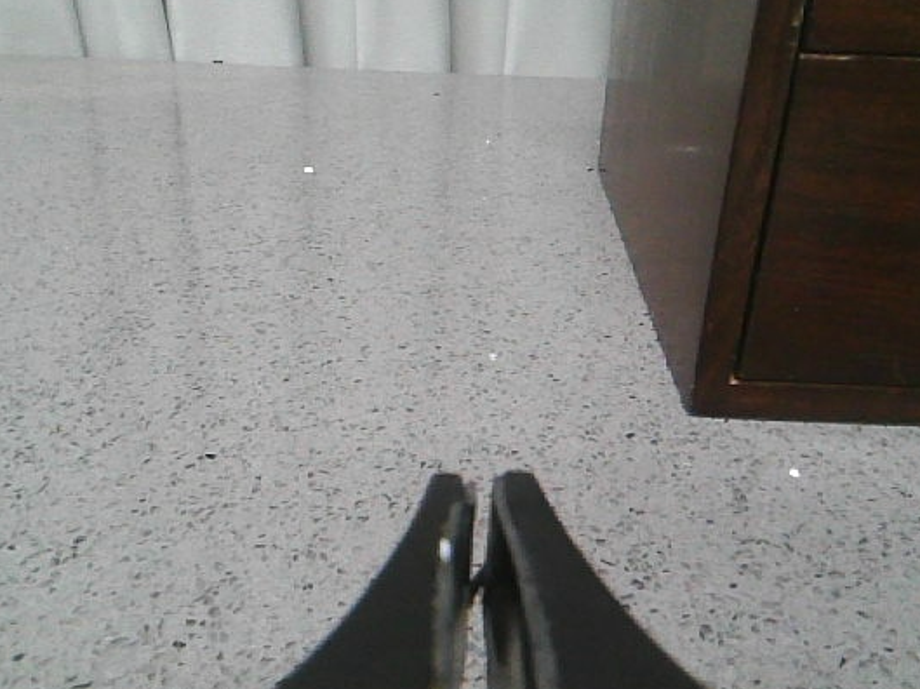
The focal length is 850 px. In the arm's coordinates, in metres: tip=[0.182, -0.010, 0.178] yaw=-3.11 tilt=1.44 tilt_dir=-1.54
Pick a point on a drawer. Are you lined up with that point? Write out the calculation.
Drawer: pixel (898, 272)
Going straight down, the gripper lands: below the picture
Error right in the picture ≈ 0.121 m
Error up in the picture ≈ 0.134 m
Picture right, in the arm's axes = (cos(yaw), sin(yaw)) = (cos(-3.11), sin(-3.11)) = (-1.000, -0.032)
Picture up, in the arm's axes = (-sin(yaw), cos(yaw)) = (0.032, -1.000)
Move = error right · picture right + error up · picture up = 0.121 · (-1.000, -0.032) + 0.134 · (0.032, -1.000) = (-0.117, -0.138) m
Target = tip + move = (0.182, -0.010) + (-0.117, -0.138) = (0.065, -0.148) m
Distance to move = √((-0.117)² + (-0.138)²) = 0.181 m
Lined up (within 0.02 m)? 0.181 ≥ 0.02, so no
